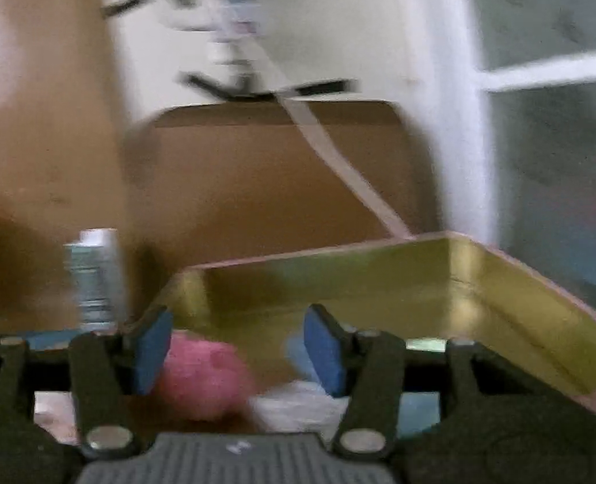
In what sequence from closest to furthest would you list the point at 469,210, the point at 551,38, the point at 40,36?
the point at 551,38 < the point at 40,36 < the point at 469,210

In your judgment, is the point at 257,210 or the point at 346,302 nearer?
the point at 346,302

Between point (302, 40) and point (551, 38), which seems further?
point (302, 40)

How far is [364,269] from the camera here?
44.0 centimetres

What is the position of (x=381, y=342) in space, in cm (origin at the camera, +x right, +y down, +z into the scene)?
(1.9, 2.3, 9.4)

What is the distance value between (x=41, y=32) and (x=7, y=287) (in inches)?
14.13

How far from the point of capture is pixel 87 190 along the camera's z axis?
0.49 meters

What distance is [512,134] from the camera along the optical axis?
459 mm

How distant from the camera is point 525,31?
14.93 inches

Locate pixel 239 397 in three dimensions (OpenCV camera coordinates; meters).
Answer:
(-0.037, 0.105, 0.273)

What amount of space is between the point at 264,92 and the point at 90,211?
0.27 meters

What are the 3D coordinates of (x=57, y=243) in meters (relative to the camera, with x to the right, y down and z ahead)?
(-0.316, 0.005, 0.501)

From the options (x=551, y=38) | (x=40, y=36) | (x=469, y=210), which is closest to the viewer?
(x=551, y=38)

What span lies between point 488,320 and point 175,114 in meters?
0.42

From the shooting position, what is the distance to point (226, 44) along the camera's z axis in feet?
1.50

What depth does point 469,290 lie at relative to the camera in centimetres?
42.8

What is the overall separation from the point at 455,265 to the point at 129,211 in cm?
39.3

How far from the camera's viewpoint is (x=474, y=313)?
402 mm

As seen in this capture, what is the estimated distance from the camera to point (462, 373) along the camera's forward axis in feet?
0.26

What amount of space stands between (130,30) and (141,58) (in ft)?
0.14

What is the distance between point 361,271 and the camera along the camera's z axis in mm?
441

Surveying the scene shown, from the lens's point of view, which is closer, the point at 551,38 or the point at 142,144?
the point at 551,38

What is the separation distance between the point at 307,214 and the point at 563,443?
45.9 centimetres
